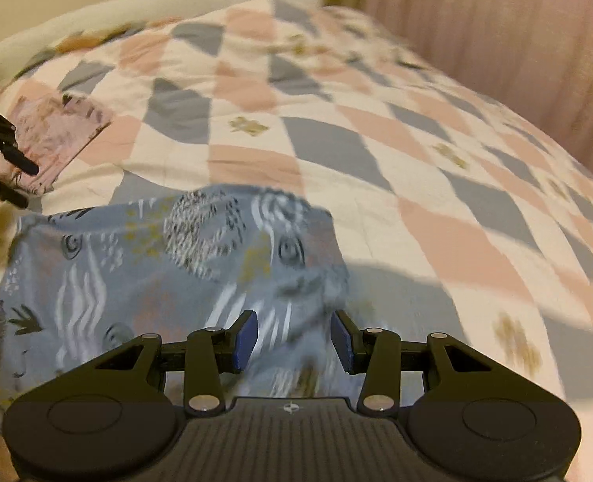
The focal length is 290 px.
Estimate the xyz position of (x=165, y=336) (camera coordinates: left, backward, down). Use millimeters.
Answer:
(108, -214, 79)

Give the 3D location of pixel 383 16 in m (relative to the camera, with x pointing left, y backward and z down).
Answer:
(-0.579, -1.422, -1.478)

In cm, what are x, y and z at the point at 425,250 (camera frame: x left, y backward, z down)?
(-15.2, -32.0, 1.1)

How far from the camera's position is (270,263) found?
26.9 cm

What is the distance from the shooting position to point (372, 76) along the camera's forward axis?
2.305 ft

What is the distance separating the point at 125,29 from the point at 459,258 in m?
0.89

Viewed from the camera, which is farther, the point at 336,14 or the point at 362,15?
the point at 362,15

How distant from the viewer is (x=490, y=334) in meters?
0.25

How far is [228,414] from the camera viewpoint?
5.1 centimetres

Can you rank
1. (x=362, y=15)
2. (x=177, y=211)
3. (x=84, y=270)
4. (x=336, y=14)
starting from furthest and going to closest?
1. (x=362, y=15)
2. (x=336, y=14)
3. (x=177, y=211)
4. (x=84, y=270)

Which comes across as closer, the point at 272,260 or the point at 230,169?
the point at 272,260

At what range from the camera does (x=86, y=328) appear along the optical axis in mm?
203

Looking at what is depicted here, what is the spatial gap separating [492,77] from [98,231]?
185.5cm

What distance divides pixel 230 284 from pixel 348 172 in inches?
9.09

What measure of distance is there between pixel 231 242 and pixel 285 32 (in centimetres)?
61.0

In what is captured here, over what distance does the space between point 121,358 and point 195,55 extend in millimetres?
620

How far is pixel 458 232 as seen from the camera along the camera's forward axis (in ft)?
1.13

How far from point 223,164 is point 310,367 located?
284 millimetres

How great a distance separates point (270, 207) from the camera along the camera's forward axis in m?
0.32

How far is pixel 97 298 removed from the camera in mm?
220

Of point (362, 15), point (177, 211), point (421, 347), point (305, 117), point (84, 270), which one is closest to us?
point (421, 347)

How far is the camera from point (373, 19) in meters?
1.48
